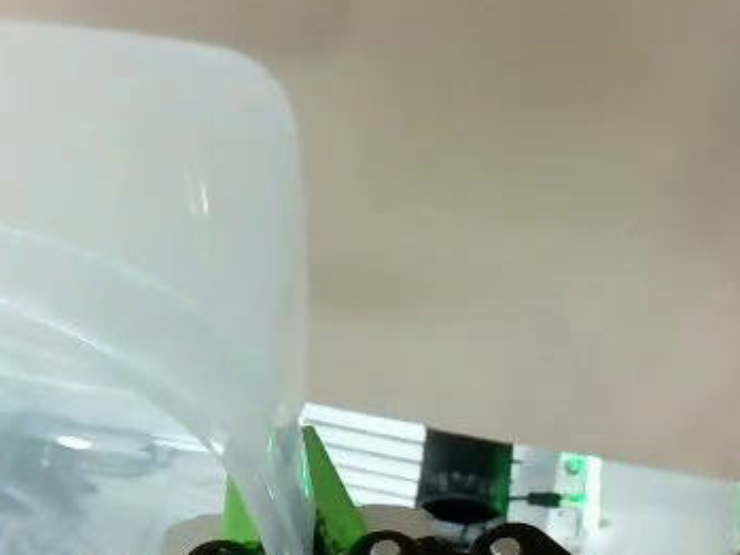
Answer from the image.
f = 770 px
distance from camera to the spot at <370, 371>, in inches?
about 16.6 inches
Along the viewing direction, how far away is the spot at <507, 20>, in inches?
about 11.1 inches
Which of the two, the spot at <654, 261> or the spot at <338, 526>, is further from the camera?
the spot at <654, 261>
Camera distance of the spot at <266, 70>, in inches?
about 12.3 inches
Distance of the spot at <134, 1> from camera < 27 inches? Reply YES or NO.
YES
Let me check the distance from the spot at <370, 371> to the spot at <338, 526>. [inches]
about 12.0 inches
